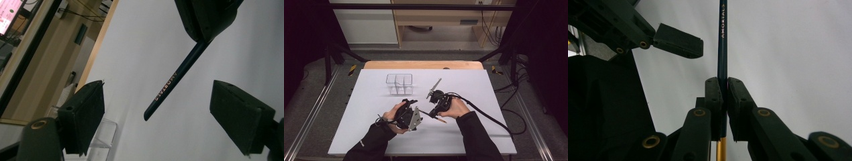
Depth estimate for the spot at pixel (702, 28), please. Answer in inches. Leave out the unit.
8.5
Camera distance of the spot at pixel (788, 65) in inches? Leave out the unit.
7.3
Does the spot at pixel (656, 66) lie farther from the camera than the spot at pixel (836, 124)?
Yes.
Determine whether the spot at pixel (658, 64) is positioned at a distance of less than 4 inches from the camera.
No.
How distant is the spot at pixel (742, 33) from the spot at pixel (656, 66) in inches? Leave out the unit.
5.4
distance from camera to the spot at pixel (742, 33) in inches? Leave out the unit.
7.9
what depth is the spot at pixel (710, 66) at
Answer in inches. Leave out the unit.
8.2
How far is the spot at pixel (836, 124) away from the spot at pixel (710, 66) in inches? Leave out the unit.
6.6
